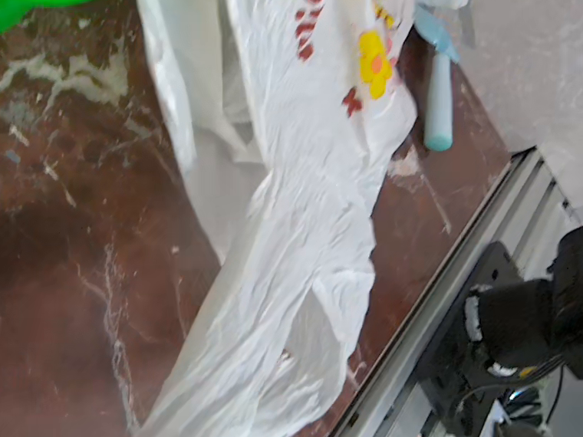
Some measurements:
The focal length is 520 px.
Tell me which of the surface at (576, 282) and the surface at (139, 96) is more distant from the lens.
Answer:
surface at (576, 282)
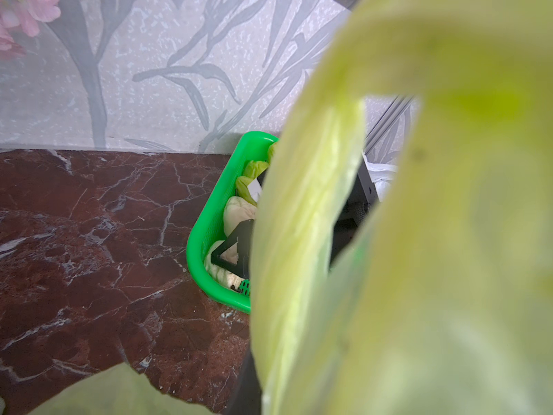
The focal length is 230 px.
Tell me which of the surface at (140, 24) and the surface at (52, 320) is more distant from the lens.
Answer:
surface at (140, 24)
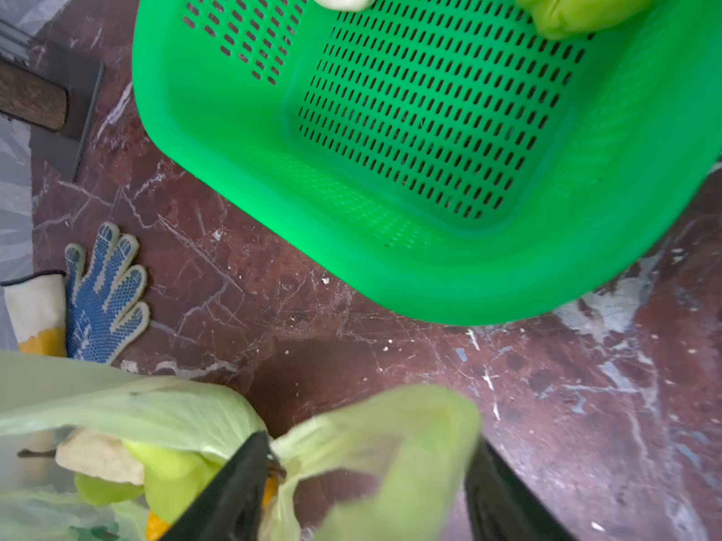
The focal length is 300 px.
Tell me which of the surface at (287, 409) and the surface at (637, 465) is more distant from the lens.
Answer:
surface at (287, 409)
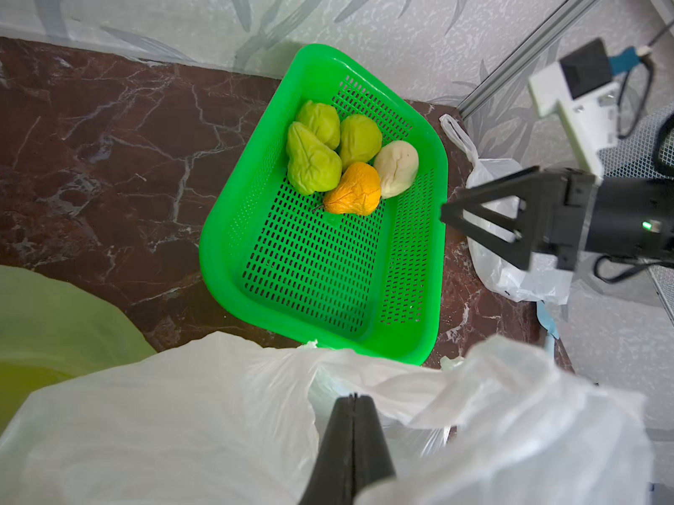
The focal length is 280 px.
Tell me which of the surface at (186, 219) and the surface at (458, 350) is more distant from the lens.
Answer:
surface at (458, 350)
